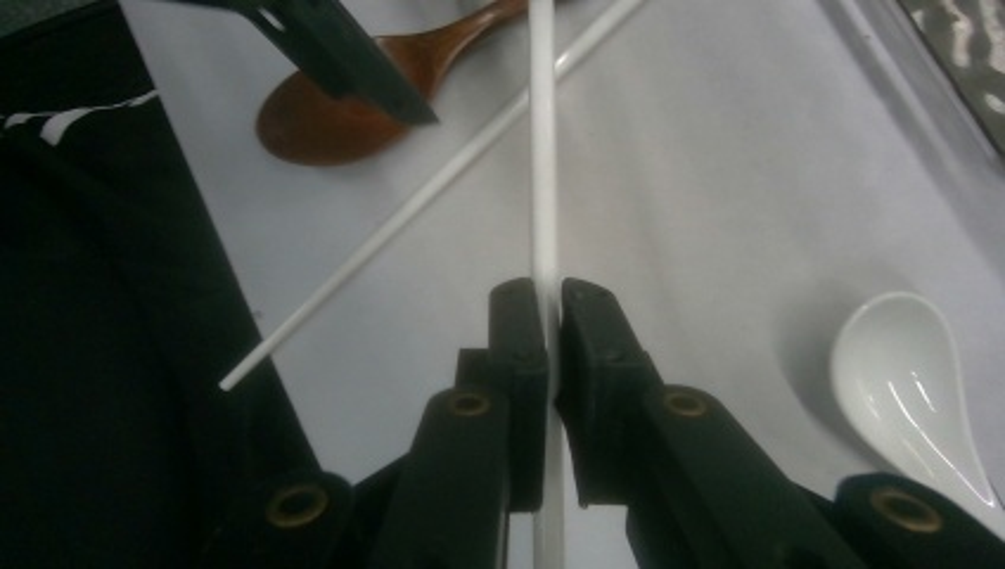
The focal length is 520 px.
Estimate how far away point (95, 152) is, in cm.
24.1
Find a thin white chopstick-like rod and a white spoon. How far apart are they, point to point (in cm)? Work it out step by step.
Thin white chopstick-like rod: at (361, 257), depth ≈ 18.5 cm
White spoon: at (894, 361), depth ≈ 16.2 cm
Difference in the image plane ≈ 17.8 cm
Depth difference = 18.5 - 16.2 = 2.3 cm
Total distance = sqrt(difference in the image plane^2 + depth difference^2) = sqrt(17.8^2 + 2.3^2) = 17.9 cm
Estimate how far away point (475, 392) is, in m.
0.066
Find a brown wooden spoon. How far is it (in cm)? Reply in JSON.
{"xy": [318, 129], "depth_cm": 17.5}
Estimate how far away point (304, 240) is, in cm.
18.8
